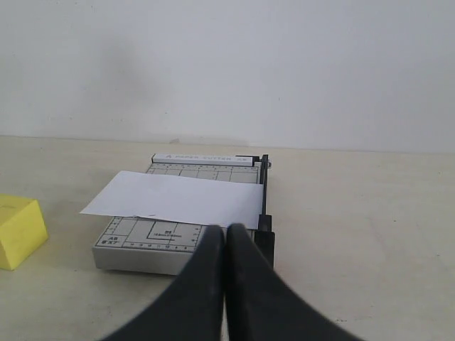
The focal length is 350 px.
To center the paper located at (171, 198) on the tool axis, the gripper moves 7.0 cm to the left and 14.9 cm down.
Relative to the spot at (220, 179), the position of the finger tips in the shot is lower.
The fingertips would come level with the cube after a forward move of 26.6 cm.
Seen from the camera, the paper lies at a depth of 47.6 cm.
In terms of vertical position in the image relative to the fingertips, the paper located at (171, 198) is further up.
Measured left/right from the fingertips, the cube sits 23.9 cm to the left.
